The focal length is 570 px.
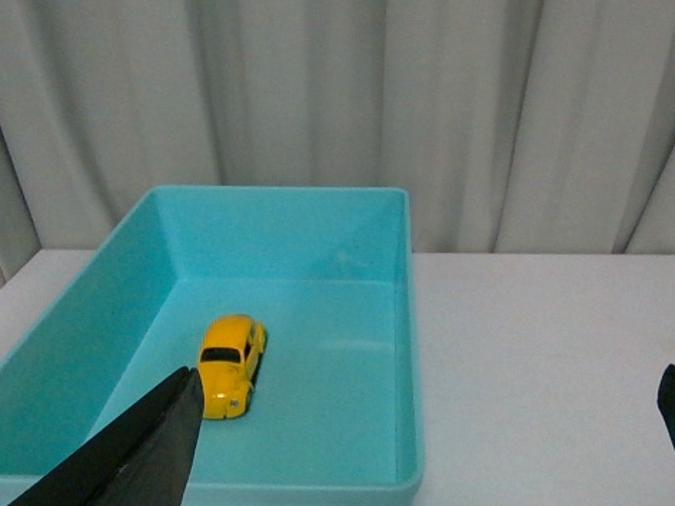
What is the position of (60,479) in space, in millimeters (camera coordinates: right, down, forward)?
(-35, 29, 74)

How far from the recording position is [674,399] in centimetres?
9.4

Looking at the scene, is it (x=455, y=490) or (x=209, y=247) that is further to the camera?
(x=209, y=247)

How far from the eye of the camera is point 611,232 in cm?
56.7

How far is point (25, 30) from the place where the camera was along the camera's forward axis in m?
0.48

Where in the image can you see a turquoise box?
(345, 222)

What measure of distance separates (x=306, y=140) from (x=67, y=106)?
0.22m

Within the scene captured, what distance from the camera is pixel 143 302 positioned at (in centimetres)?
50.1

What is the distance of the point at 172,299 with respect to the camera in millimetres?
548

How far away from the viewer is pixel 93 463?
0.250 ft

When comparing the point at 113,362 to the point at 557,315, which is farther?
the point at 557,315

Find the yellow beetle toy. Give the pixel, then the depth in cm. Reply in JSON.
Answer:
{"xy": [230, 363], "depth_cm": 40.8}

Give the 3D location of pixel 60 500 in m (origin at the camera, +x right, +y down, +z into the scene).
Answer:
(-0.033, 0.030, 0.070)

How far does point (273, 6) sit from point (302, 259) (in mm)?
220

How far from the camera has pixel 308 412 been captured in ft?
1.39

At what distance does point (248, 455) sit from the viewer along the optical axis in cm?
39.4

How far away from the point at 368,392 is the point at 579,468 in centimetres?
15.9

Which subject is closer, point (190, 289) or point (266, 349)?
point (266, 349)

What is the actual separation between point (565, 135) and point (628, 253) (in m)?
0.18
